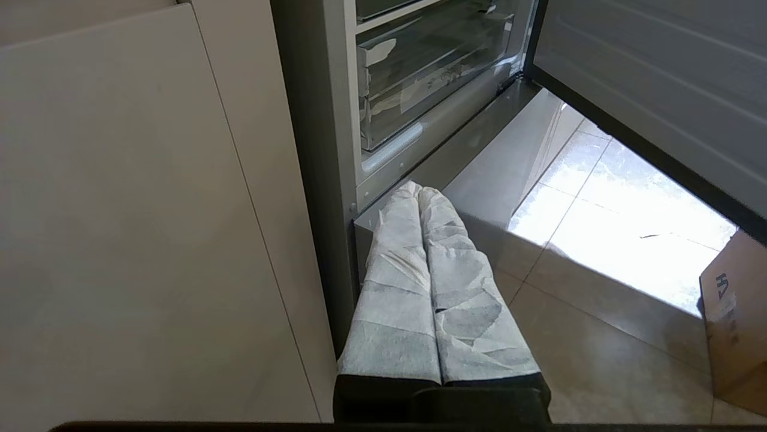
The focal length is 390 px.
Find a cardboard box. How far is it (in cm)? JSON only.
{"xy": [733, 278], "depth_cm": 111.6}
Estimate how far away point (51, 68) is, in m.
0.234
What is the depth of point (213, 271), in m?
0.408
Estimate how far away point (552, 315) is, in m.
1.199
